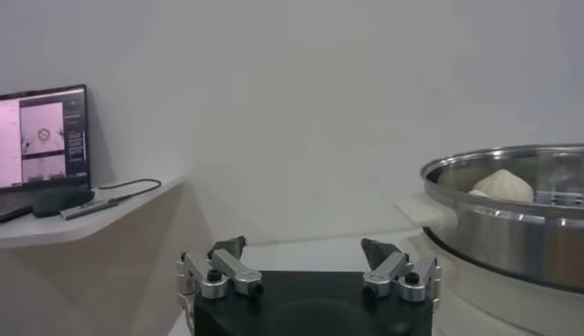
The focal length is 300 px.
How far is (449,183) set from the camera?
0.449 m

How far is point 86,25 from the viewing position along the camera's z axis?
693 millimetres

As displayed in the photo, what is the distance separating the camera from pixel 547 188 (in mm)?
435

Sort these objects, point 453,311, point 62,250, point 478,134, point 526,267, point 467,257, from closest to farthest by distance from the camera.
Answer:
point 526,267 < point 467,257 < point 453,311 < point 478,134 < point 62,250

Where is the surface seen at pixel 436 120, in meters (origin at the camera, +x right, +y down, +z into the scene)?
(0.323, -0.111, 0.674)

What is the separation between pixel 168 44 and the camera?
68.7 cm

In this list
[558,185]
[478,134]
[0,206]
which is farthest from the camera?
[478,134]

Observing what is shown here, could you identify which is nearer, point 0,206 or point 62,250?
point 0,206

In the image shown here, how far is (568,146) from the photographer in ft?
1.381

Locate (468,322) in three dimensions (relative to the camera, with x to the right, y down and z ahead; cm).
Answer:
(20.4, 17.9, 34.7)

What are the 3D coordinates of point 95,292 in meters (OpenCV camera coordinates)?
(-0.535, 0.333, 0.803)

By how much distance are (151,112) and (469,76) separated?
731 mm

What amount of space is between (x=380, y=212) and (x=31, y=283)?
37.34 inches

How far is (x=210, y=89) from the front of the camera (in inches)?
27.44

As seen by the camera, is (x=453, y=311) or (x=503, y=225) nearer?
(x=503, y=225)

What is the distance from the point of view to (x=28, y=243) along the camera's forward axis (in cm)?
41.7

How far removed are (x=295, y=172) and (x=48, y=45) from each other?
0.660 meters

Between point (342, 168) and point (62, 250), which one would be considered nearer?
point (342, 168)

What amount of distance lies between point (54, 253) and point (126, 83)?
1.624 ft

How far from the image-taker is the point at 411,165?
2.276ft

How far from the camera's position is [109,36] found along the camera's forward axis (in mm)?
693

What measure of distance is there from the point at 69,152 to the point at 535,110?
106.6 cm

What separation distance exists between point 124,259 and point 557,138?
1.078 m
